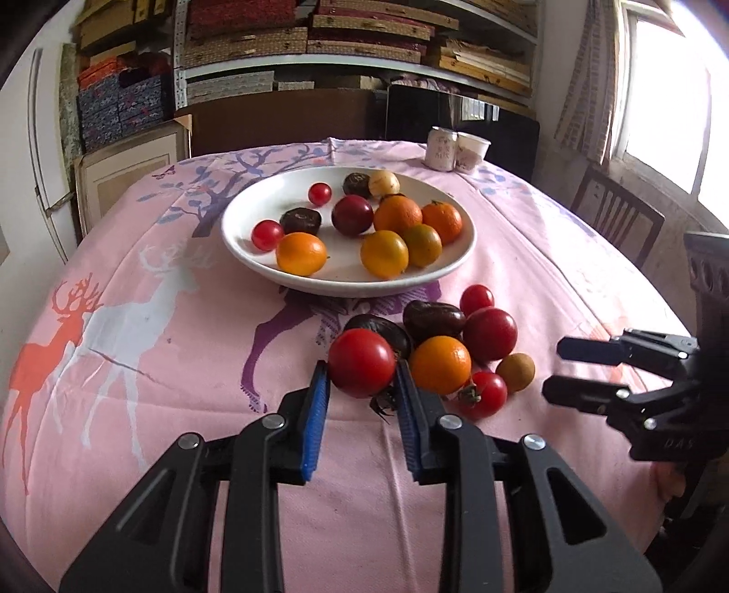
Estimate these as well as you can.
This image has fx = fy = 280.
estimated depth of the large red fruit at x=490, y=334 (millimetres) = 167
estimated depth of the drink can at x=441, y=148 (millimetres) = 494
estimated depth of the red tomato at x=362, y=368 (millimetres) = 108
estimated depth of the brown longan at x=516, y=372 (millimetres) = 154
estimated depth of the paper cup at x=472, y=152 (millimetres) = 493
